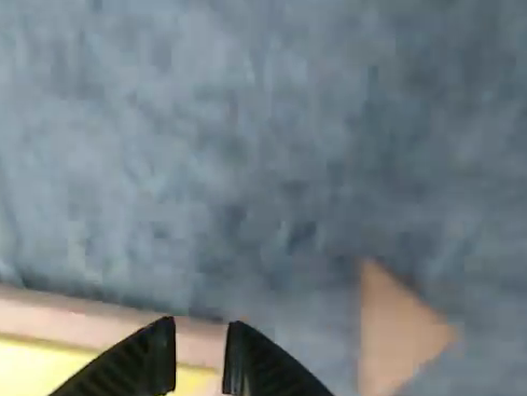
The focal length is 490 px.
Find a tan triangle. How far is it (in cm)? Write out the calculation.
Location: (405, 333)
Endpoints: (361, 335), (453, 338)
Apparent span = sqrt((453 - 361)**2 + (338 - 335)**2) = 92 px
Real span ~ 2.6 cm
Distance = focal length * real span / apparent span = 490 * 2.6 / 92 = 13.8 cm
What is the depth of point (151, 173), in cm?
12.7
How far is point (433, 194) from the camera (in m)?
0.13
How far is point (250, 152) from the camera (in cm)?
12.4
